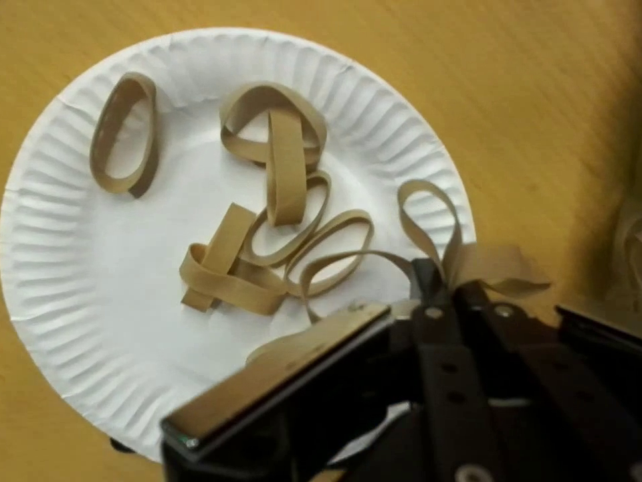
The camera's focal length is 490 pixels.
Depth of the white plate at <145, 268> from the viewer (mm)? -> 250 millimetres
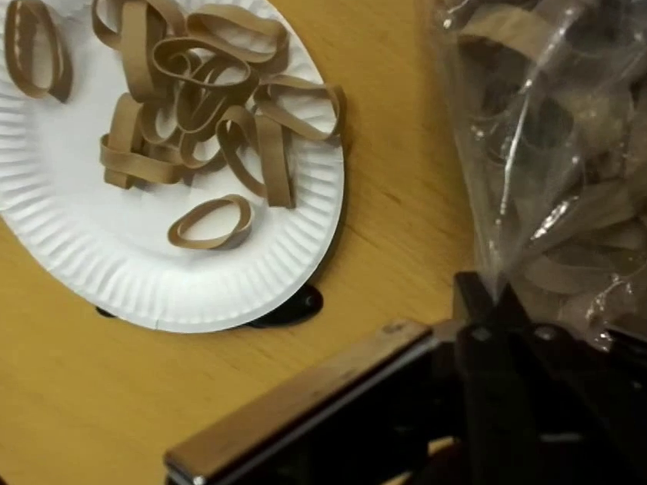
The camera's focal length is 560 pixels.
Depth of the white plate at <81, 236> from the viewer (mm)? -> 375 millimetres
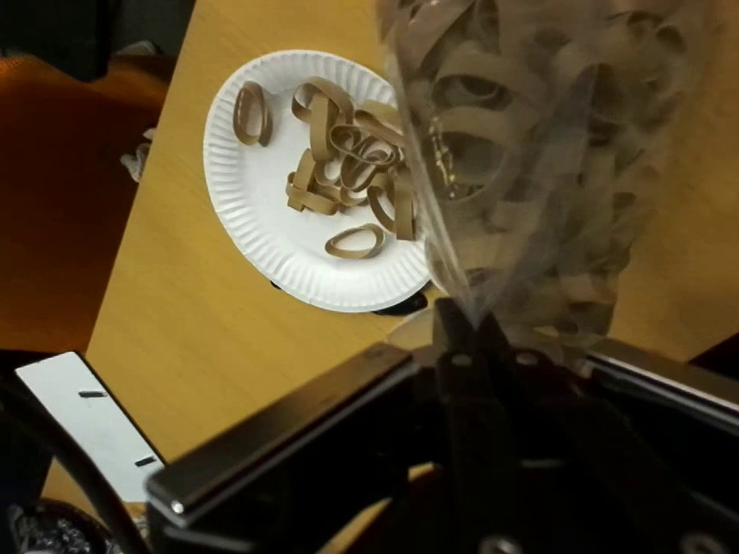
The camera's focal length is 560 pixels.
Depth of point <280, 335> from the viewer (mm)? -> 593 millimetres
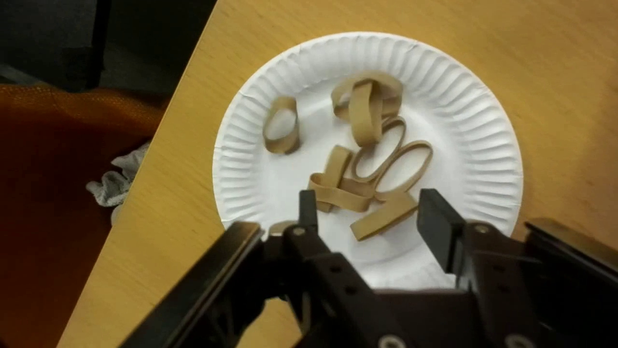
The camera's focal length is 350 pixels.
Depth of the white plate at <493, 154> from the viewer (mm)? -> 237 millimetres
